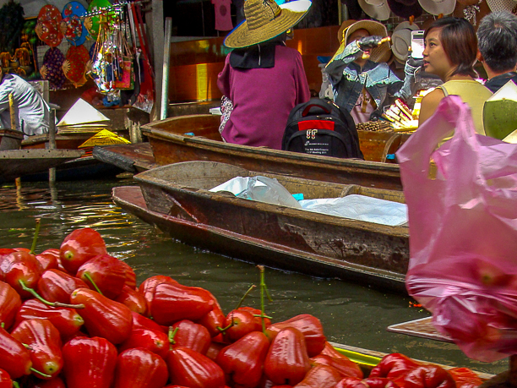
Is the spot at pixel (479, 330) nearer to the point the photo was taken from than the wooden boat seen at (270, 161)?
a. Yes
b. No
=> a
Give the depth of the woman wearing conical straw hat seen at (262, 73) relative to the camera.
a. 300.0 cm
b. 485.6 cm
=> b
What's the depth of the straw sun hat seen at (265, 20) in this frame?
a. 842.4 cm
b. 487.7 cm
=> b
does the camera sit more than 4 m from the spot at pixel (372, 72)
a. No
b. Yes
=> b
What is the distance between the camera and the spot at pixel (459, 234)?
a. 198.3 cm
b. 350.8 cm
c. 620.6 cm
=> a
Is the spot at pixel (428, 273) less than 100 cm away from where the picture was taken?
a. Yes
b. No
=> b
